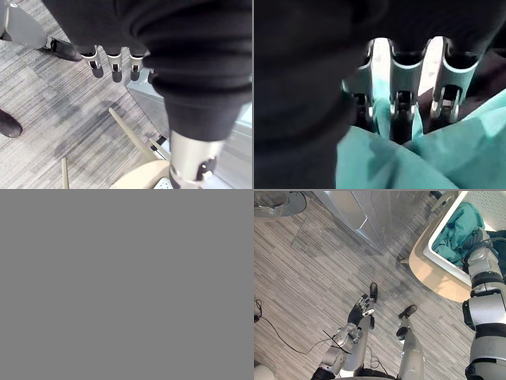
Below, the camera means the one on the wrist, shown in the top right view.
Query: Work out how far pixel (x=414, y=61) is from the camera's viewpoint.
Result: 10.5 cm
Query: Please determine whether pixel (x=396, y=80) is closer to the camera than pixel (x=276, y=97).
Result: no
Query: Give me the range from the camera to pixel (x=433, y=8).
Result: 6.6 cm
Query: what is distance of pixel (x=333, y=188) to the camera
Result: 6.9 cm
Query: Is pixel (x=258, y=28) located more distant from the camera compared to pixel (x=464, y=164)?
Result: no
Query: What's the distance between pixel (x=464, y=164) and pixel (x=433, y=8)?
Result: 6.5 cm
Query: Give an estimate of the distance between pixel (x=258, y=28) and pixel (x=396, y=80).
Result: 7.4 cm
